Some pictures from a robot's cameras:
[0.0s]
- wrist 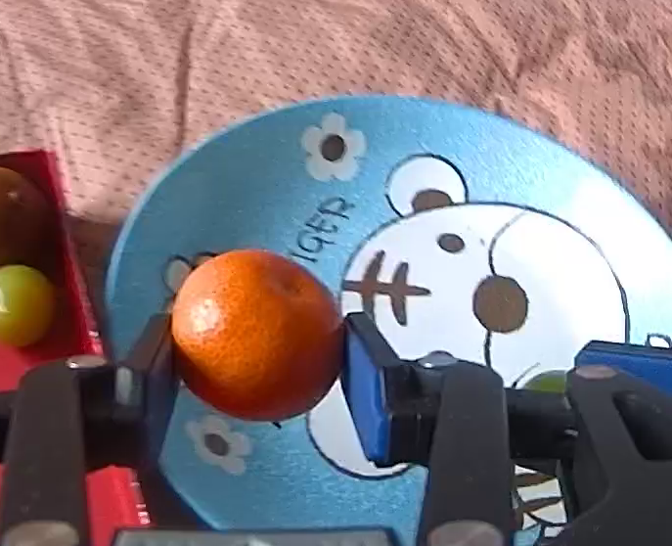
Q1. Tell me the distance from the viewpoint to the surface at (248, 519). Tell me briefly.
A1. 7.4in from the camera.

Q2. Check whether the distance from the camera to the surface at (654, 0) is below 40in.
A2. Yes

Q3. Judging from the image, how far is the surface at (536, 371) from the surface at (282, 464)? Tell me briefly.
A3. About 3.7in.

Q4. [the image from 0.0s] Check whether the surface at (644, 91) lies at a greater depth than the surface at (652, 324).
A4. Yes

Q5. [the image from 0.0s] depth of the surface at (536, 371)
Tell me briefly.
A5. Around 9.8in.

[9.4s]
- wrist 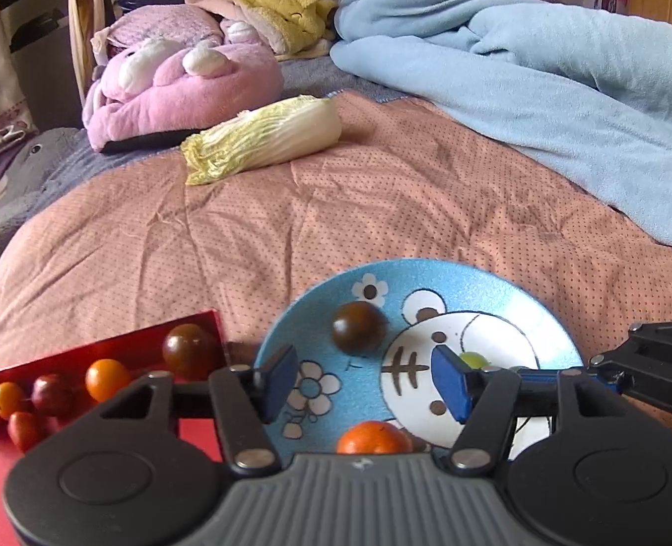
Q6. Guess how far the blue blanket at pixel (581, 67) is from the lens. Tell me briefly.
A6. Looks like 15.2in.

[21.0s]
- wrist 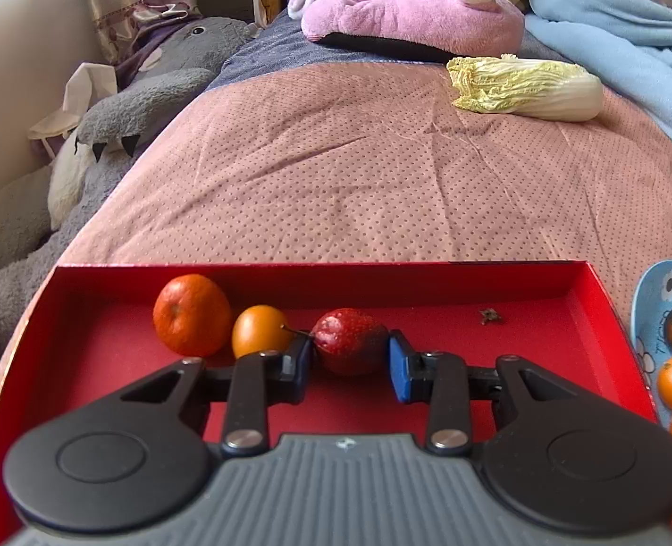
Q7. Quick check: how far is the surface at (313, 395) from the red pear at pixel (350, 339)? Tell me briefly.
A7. The distance is about 1.8in.

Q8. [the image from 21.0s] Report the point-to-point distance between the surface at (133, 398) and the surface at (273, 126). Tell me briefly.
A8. Roughly 11.2in.

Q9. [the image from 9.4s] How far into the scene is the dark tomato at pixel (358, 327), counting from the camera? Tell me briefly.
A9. About 9.0in.

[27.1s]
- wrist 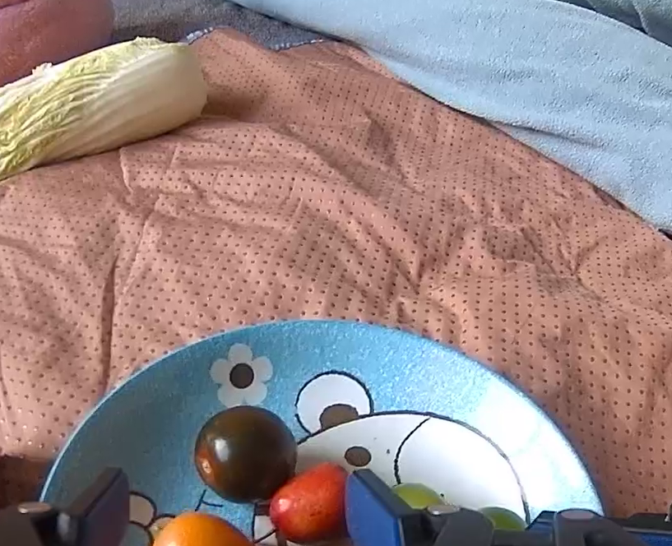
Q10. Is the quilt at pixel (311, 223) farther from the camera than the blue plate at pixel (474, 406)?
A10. Yes

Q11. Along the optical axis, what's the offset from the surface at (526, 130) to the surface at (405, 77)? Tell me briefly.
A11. The surface at (405, 77) sits 3.7in further back.

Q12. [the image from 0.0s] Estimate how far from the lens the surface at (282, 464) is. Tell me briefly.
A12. 8.4in from the camera.

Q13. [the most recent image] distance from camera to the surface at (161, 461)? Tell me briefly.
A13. Somewhere near 8.9in.

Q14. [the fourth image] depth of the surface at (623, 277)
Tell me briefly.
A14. Approximately 14.0in.

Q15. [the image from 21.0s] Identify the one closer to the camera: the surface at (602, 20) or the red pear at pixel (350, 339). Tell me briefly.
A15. The red pear at pixel (350, 339) sits closer.

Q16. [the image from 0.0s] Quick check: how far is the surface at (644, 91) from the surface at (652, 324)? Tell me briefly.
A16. They're about 5.9in apart.

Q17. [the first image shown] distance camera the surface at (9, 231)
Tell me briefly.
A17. That's 8.6in.

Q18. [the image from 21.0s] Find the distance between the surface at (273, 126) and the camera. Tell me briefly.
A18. Looks like 12.0in.

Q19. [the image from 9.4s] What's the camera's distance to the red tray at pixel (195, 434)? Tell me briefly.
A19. Looks like 7.9in.

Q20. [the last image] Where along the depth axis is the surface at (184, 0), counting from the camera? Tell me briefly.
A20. Approximately 33.6in.

